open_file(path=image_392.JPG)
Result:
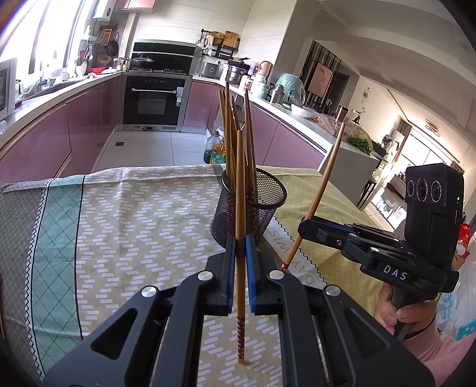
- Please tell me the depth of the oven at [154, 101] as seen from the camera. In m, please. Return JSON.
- {"value_m": 1.90}
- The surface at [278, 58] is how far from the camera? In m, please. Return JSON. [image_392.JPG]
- {"value_m": 1.44}
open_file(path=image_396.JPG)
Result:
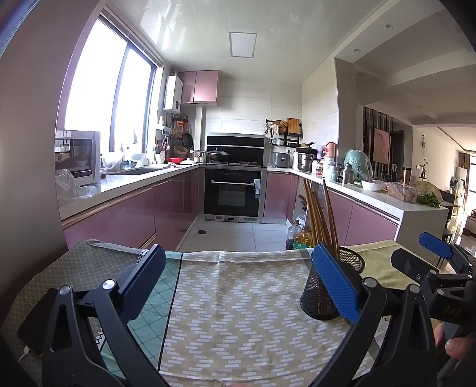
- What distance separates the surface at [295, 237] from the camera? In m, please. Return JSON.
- {"value_m": 1.64}
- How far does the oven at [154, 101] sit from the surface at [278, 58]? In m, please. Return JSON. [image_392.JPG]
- {"value_m": 1.51}
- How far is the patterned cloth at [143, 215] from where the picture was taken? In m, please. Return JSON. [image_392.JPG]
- {"value_m": 0.26}
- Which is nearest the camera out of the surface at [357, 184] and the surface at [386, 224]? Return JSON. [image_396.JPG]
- {"value": "surface at [386, 224]"}
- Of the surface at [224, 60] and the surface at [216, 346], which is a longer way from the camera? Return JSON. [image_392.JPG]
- {"value": "surface at [224, 60]"}
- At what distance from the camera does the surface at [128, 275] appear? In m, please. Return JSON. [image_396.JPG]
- {"value_m": 0.07}
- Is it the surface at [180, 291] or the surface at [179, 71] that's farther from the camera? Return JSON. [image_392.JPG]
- {"value": "surface at [179, 71]"}
